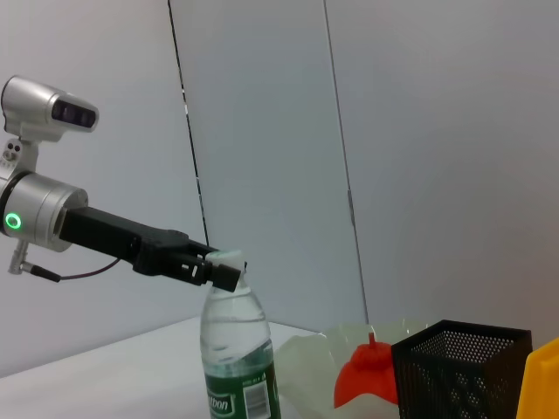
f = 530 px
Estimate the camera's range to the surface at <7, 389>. The camera is 0.748 m from the surface at <7, 389>.
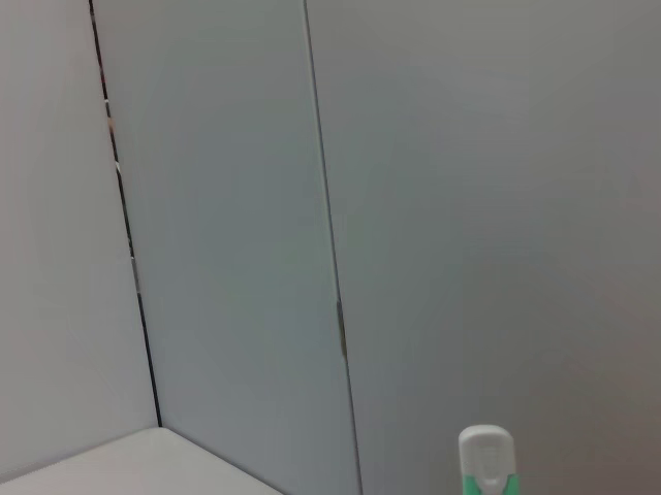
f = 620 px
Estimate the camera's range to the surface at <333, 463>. The camera is 0.567 m from the surface at <333, 463>.
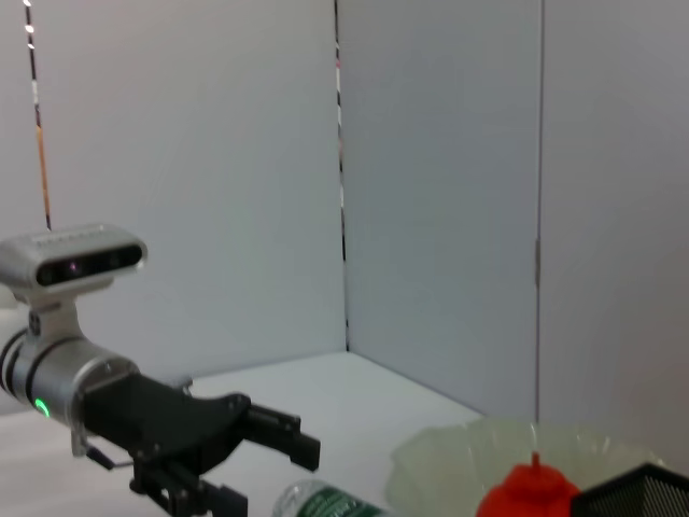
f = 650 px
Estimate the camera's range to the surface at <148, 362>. The camera is 0.893 m from the surface at <148, 362>.
